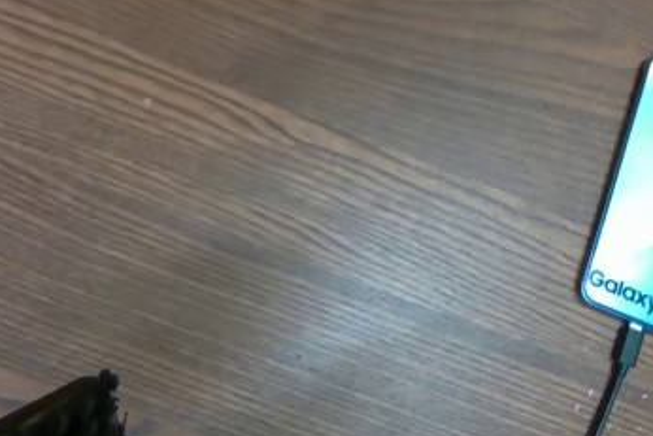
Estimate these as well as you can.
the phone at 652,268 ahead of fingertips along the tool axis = 0.215 m
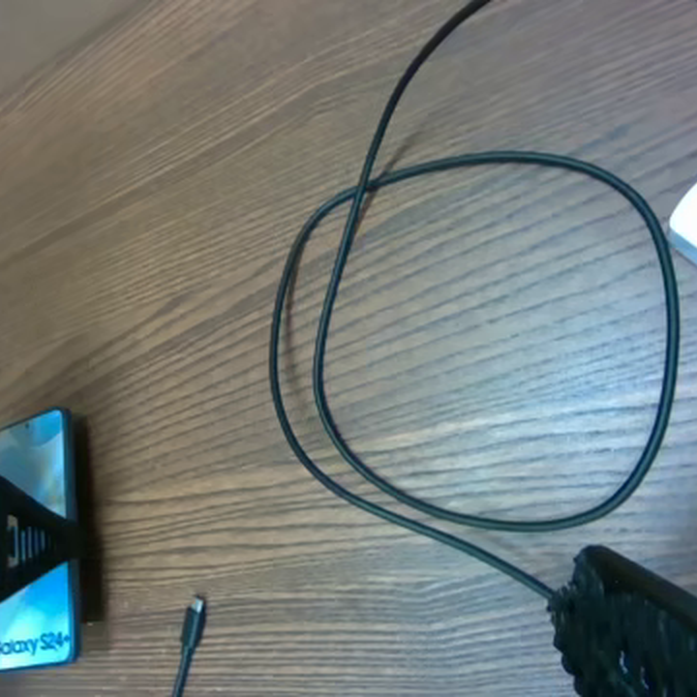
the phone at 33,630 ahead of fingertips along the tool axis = 0.195 m
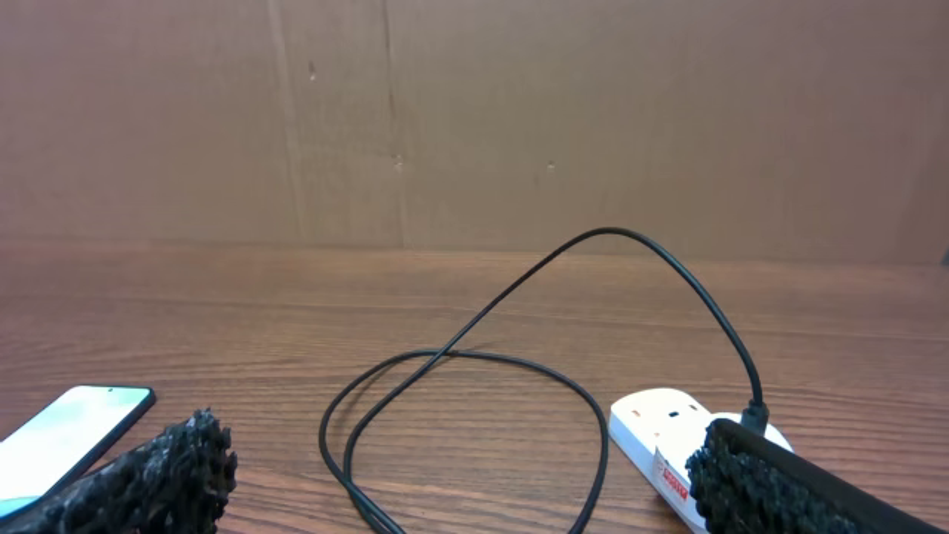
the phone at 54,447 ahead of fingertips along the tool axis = 0.175 m
